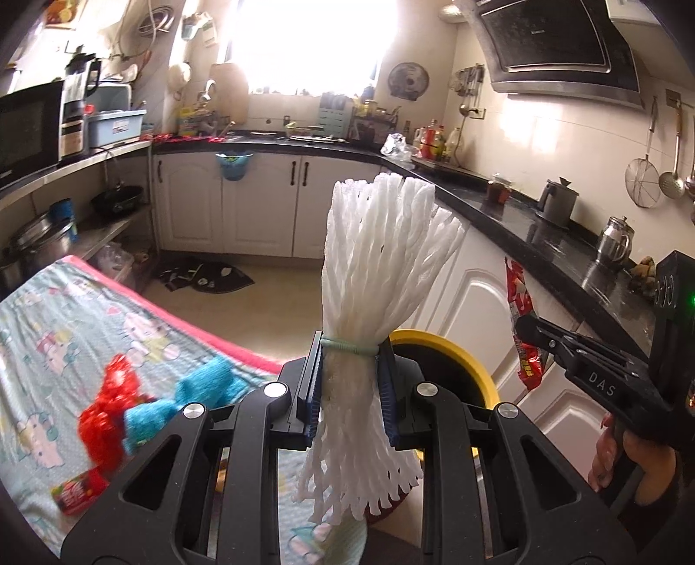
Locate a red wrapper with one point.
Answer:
(80, 495)

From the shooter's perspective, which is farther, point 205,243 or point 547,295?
point 205,243

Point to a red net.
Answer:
(111,403)

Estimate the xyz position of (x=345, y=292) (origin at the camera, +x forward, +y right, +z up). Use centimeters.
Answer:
(9.7, -0.1, -0.6)

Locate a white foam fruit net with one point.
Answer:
(378, 261)

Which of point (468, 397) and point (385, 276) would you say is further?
point (468, 397)

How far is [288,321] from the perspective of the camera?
1224 mm

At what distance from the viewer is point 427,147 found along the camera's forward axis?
140.4 cm

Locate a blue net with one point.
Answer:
(195, 391)

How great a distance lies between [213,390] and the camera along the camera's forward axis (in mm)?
245

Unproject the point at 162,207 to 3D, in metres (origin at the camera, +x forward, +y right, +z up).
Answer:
(1.214, -1.041, 0.393)

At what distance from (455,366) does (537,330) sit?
35.0 cm

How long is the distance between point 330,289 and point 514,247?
46.7 cm

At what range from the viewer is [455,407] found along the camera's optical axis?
6.6 cm

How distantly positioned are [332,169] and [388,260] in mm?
1316

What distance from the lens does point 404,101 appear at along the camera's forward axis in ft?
5.181

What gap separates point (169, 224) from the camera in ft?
4.208

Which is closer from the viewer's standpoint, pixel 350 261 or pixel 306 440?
pixel 306 440

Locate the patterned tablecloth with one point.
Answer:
(51, 330)

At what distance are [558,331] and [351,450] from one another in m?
0.168

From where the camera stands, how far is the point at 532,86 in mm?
748

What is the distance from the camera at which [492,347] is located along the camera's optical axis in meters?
0.512
